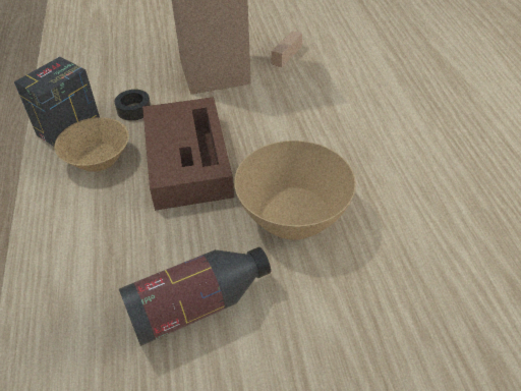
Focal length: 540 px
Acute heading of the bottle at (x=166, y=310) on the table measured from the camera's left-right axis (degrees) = 27
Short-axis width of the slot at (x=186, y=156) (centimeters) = 1.5
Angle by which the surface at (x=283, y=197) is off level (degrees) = 0
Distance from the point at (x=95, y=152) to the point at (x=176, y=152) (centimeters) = 13.0
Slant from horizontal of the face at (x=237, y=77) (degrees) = 90
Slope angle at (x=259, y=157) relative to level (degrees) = 72
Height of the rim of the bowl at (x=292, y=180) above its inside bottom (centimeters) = 5.4
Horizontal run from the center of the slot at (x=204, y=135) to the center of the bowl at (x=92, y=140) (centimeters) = 14.6
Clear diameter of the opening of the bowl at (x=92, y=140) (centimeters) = 8.9
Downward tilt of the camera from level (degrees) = 47
